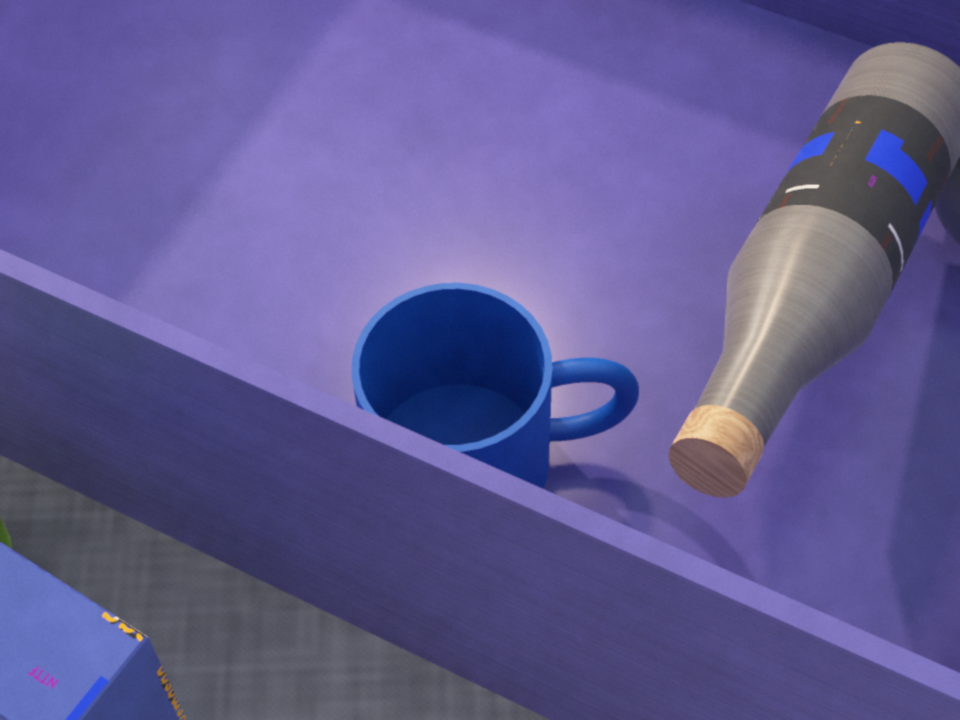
Which of the mug located at <478, 377> and the spot at <185, 434> is at the front, depth-wise? The spot at <185, 434>.
Is it the case that the spot at <464, 294> lies farther from the camera than the spot at <781, 168>? Yes or no? No.
Tell me how far it is between the mug located at <478, 377> and the bottle located at <824, 254>. I need it in mm. A rough figure will do. 169 millimeters.
So how far away from us is the bottle located at <824, 254> in this picture, in mm? A rough figure will do. 619 millimeters.
how far is it the spot at <870, 131> to the spot at <781, 168>
I need it in mm. A rough figure will do. 126 millimeters.
In terms of depth, which comes first from the camera: the spot at <313, 524> or the spot at <438, 174>? The spot at <313, 524>.
